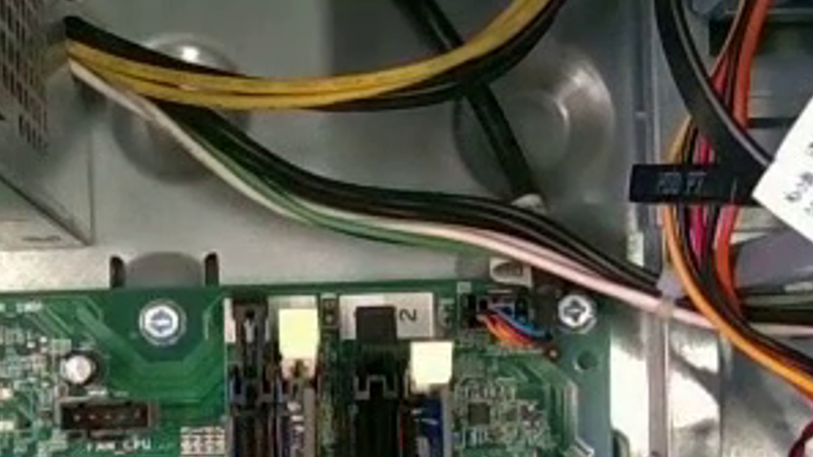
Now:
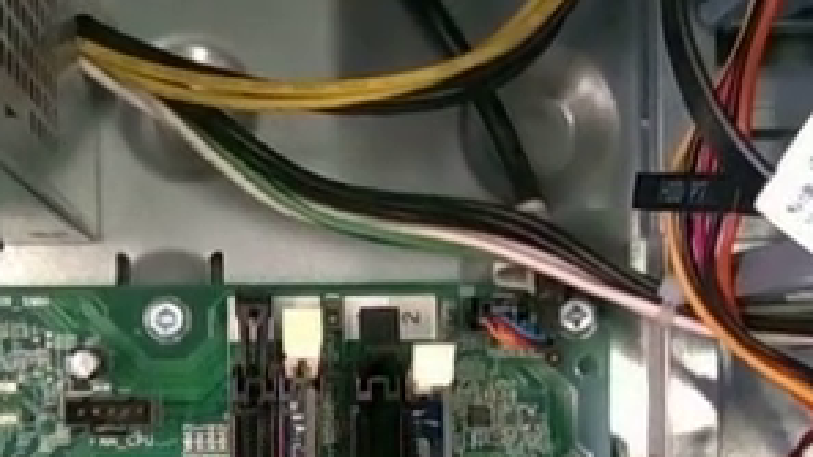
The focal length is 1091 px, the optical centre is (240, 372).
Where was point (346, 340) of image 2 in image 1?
[343, 340]
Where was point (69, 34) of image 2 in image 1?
[58, 36]
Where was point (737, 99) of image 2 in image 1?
[733, 89]
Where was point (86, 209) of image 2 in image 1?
[78, 212]
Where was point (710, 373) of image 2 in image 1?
[711, 366]
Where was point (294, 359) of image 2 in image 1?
[291, 360]
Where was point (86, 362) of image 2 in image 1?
[81, 367]
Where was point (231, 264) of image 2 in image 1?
[226, 265]
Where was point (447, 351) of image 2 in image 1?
[445, 349]
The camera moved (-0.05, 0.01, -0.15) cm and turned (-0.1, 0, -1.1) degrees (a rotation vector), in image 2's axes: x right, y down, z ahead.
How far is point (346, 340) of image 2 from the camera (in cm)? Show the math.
In image 1: (343, 340)
Lens distortion: small
Corrected for the turn = (343, 340) rotated by (0.1, 0, 1.1) degrees = (344, 340)
Parallax in x = 344 − 346 = -2 px, too small to triangulate
Estimated depth ≈ 18.6 cm
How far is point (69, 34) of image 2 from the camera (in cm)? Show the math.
In image 1: (58, 36)
Lens distortion: small
Corrected for the turn = (58, 36) rotated by (0.1, 0, 1.1) degrees = (64, 30)
Parallax in x = 64 − 69 = -5 px, too small to triangulate
Estimated depth ≈ 17.6 cm
